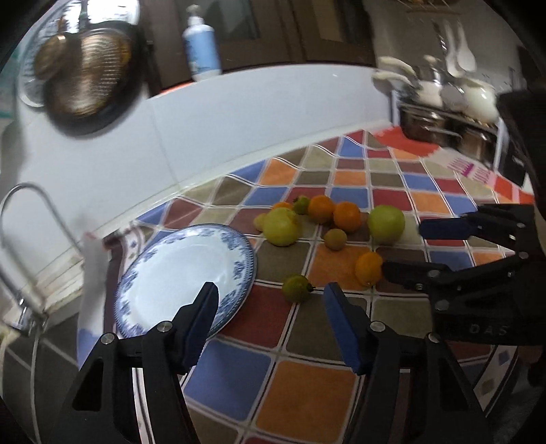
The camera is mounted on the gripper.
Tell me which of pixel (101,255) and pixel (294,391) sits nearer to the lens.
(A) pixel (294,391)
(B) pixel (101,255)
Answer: A
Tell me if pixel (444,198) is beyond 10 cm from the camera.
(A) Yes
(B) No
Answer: A
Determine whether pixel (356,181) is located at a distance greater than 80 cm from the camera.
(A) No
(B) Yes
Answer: A
